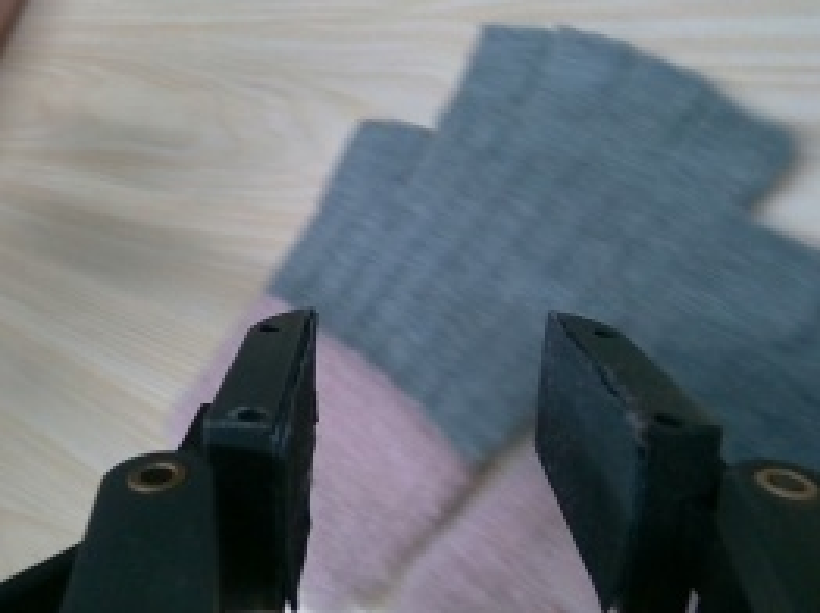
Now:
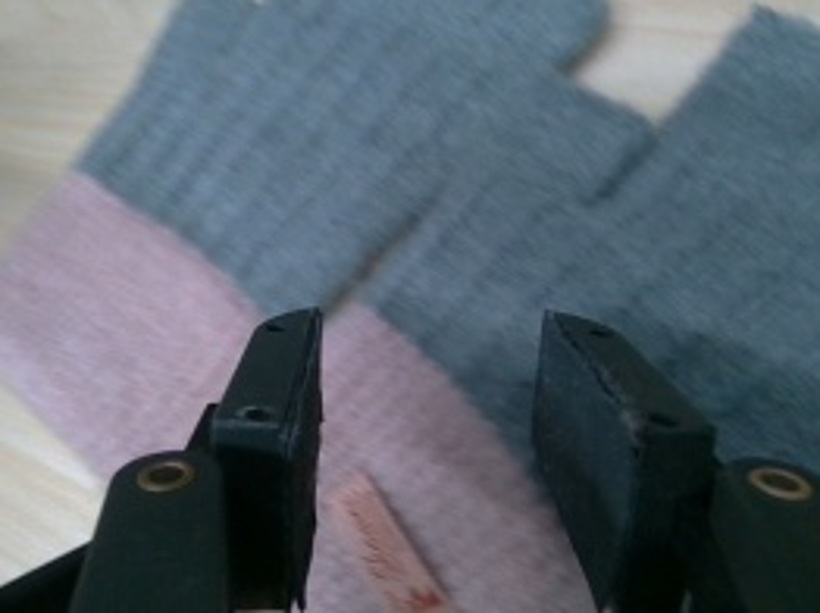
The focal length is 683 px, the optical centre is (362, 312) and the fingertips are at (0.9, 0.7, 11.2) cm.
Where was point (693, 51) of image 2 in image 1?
out of view
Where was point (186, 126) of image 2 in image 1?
[369, 253]
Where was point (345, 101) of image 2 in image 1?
[524, 234]
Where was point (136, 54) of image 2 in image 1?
[316, 179]
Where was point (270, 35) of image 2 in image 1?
[446, 166]
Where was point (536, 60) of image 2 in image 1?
[720, 197]
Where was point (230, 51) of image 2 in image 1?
[407, 180]
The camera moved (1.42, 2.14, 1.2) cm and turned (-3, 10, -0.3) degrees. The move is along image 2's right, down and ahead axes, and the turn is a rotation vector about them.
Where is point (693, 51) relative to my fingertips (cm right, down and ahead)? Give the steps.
Same point in image 1: out of view, so can't triangulate
Depth by eye ≈ 14.1 cm
Right of the camera = (x - centre x) × depth / focal length = (693 - 362) × 14.1 / 683 = 6.8 cm
Down from the camera = (y - centre y) × depth / focal length = (51 - 312) × 14.1 / 683 = -5.4 cm
From the fingertips = (right, down, depth) - fingertips = (6.8, -5.4, 14.1) - (0.9, 0.7, 11.2) = (5.9, -6.1, 2.9) cm
Would the fingertips close on that exact spot? no
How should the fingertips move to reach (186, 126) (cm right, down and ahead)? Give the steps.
Same point in image 1: (369, 253)
Lens distortion: small
Without the rotation = (369, 253) rotated by (3, -10, 0.3) degrees = (249, 215)
Disparity in y = 215 - 126 = 89 px
Pixels from centre = 215 - 312 = -97 px
Depth = (focal length × move down - pixels from centre × move ahead) / disparity = (683 × 2.14 - (-97) × 1.2) / 89 = (1461.62 - (-116.4)) / 89 = 1578.02 / 89 = 17.7 cm
Right of the camera = (x - centre x) × depth / focal length = (186 - 362) × 17.7 / 683 = -4.6 cm
Down from the camera = (y - centre y) × depth / focal length = (126 - 312) × 17.7 / 683 = -4.8 cm
From the fingertips = (right, down, depth) - fingertips = (-4.6, -4.8, 17.7) - (0.9, 0.7, 11.2) = (-5.5, -5.5, 6.5) cm
Would the fingertips close on that exact spot? no
